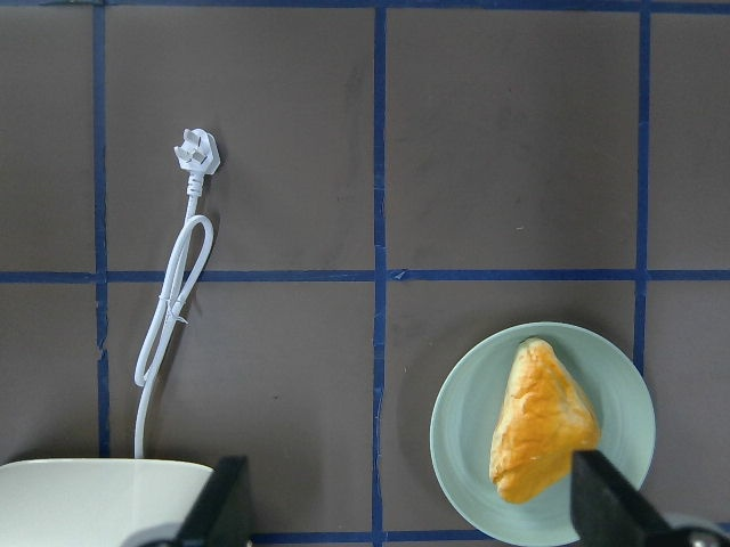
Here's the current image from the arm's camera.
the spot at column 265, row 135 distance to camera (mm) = 459
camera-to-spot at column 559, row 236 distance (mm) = 472
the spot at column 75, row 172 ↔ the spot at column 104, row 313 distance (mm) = 125
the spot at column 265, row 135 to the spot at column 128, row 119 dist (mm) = 118
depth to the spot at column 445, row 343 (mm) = 474
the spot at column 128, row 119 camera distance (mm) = 455
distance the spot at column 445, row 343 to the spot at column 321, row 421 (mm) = 132
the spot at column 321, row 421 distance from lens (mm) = 474
